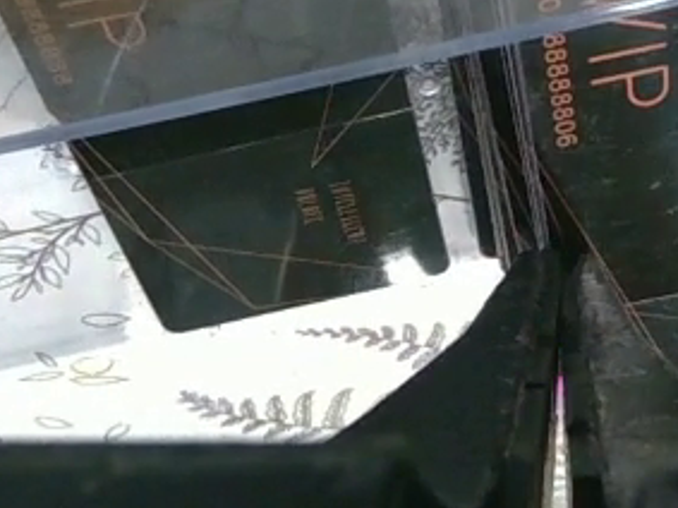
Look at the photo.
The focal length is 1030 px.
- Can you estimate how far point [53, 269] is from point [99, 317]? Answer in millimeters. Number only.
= 14
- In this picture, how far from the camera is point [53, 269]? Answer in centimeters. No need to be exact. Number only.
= 20
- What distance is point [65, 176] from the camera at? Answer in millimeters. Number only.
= 184
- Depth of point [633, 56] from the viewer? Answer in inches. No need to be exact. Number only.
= 5
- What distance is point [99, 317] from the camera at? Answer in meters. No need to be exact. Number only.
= 0.21
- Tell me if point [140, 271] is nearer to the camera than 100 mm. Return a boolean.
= false
